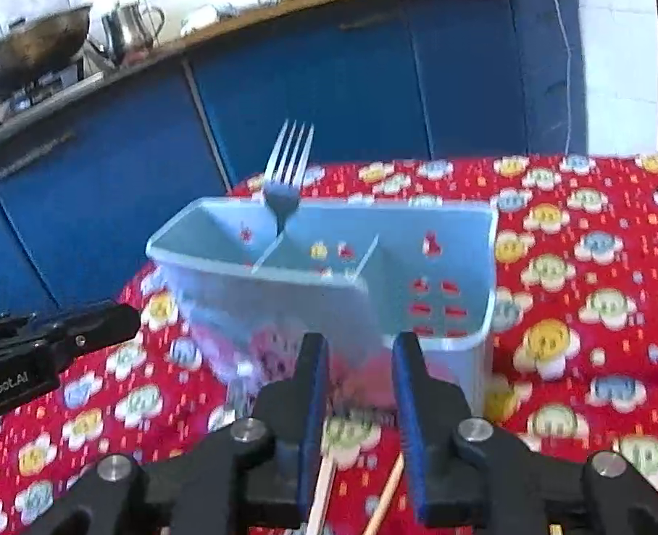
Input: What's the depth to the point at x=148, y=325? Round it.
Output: 0.38 m or so.
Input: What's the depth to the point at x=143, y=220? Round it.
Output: 0.72 m or so.
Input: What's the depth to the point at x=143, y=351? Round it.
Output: 0.35 m or so.
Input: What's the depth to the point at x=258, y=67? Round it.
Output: 0.71 m or so.
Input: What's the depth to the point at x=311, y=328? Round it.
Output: 0.21 m or so.
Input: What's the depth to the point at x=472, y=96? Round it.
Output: 1.00 m or so.
